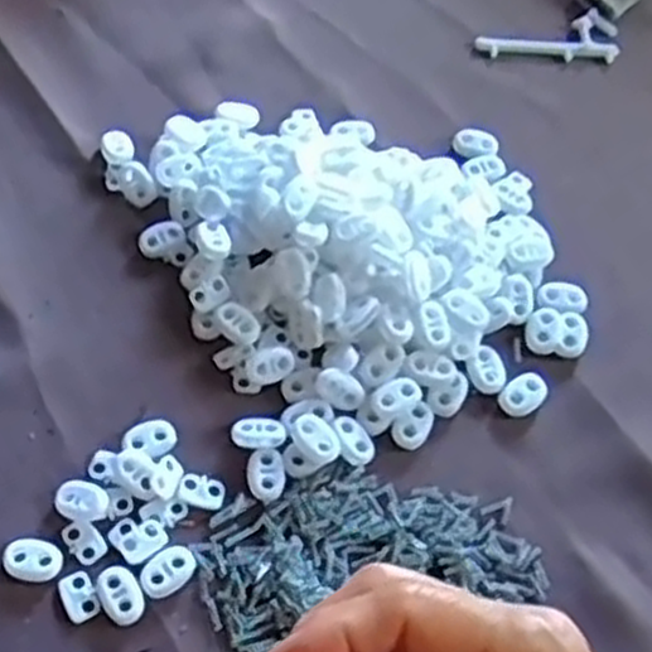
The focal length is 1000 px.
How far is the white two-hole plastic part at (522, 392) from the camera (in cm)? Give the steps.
Edges: (503, 412), (543, 379)
Physical size ~ 2.2 cm
Apparent size = sqrt((543 - 503)**2 + (412 - 379)**2) = 52 px
Depth = focal length * physical size / apparent size = 1000 * 2.2 / 52 = 42.3 cm
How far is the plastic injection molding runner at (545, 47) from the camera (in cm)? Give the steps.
Edges: (473, 41), (619, 48)
Physical size ~ 8.0 cm
Apparent size = sqrt((619 - 473)**2 + (48 - 41)**2) = 146 px
Depth = focal length * physical size / apparent size = 1000 * 8.0 / 146 = 54.8 cm
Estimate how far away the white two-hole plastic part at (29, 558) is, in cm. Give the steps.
Edges: (1, 560), (64, 560)
Physical size ~ 2.4 cm
Apparent size = 64 - 1 = 63 px
Depth = focal length * physical size / apparent size = 1000 * 2.4 / 63 = 38.1 cm
